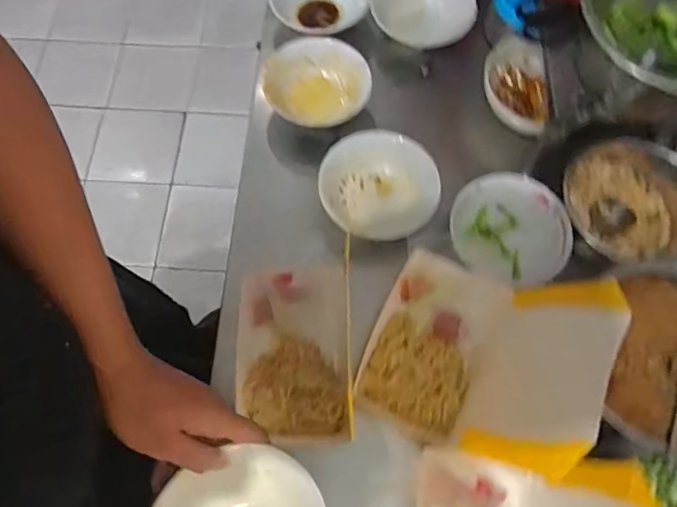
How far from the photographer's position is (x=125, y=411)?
0.40 m

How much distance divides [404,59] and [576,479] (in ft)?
2.04

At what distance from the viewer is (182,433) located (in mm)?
406

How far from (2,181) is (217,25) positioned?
1.81 metres

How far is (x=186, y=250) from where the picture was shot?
1.56 m

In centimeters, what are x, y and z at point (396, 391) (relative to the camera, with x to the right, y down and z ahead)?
(6.9, 16.5, 60.3)

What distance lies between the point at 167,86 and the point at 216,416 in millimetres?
1794

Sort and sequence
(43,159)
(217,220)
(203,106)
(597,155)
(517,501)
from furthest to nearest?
1. (203,106)
2. (217,220)
3. (597,155)
4. (517,501)
5. (43,159)

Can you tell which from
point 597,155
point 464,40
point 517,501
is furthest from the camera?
point 464,40

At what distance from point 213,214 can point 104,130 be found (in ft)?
1.91

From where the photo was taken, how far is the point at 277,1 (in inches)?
32.21

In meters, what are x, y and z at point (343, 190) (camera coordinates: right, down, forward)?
(0.006, -0.089, 0.706)

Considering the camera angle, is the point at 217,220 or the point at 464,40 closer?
the point at 464,40

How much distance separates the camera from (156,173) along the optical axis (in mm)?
1736

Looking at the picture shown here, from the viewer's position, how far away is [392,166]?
0.70 metres

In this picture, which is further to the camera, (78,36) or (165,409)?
(78,36)

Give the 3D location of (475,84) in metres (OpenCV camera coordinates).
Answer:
(0.213, -0.264, 0.798)

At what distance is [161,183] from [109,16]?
0.82 metres

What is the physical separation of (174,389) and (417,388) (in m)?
0.30

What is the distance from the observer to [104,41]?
195.2 centimetres

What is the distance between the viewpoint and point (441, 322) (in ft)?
2.10

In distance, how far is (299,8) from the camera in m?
0.83

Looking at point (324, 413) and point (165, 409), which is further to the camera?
point (324, 413)
